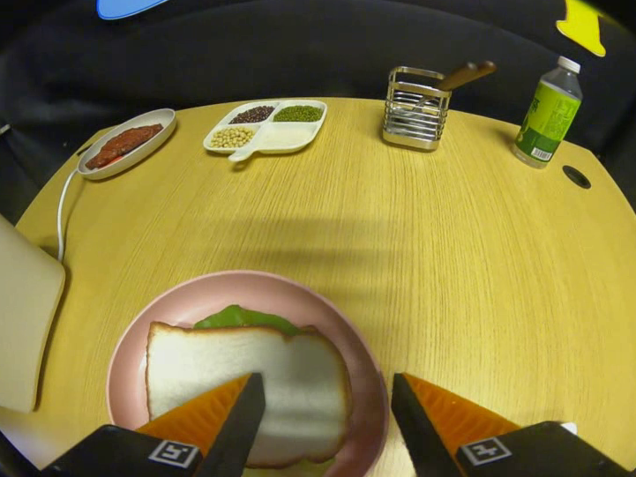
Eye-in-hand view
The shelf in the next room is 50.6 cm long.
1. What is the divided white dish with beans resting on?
The wooden table
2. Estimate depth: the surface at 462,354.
Approx. 17.4 cm.
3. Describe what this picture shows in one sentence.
A gripper with orange and black fingers reaches over a wooden table holding bread and lettuce on a pink plate, with a bottle, a metal rack and dishes of food farther back.
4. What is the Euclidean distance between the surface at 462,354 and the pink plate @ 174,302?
Approx. 21.5 cm.
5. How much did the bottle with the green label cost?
The photo doesn't show what the bottle cost.
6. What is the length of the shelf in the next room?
The shelf in the next room is 50.6 cm long.
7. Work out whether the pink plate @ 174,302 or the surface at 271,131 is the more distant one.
The surface at 271,131.
